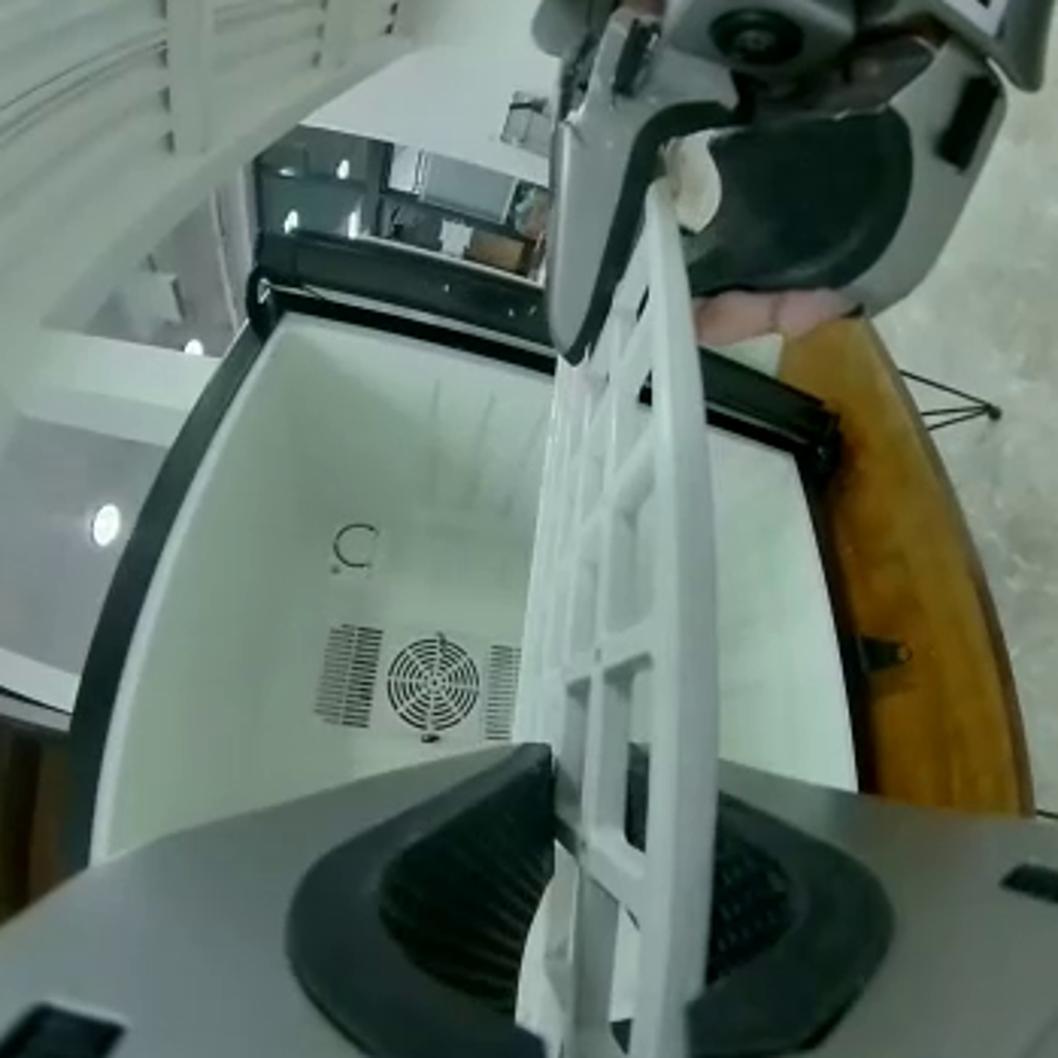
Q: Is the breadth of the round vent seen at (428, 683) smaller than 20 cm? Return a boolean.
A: true
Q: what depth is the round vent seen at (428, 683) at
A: Looks like 0.399 m.
